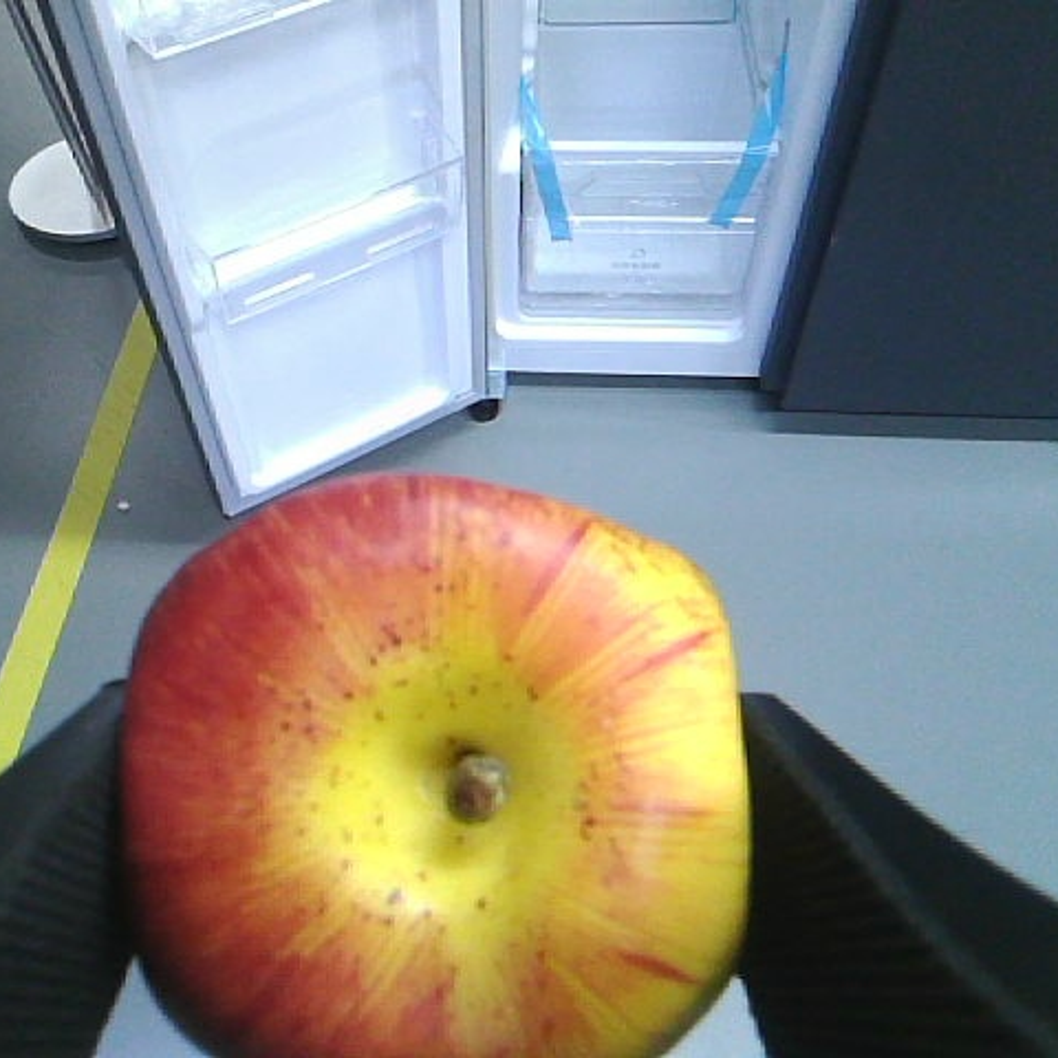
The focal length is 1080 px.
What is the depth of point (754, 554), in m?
1.327
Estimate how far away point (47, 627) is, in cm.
131.6
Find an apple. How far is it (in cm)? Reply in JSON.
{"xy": [437, 783], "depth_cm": 10.3}
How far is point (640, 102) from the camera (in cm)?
145.5
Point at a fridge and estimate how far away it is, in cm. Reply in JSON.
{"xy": [393, 208], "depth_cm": 110.2}
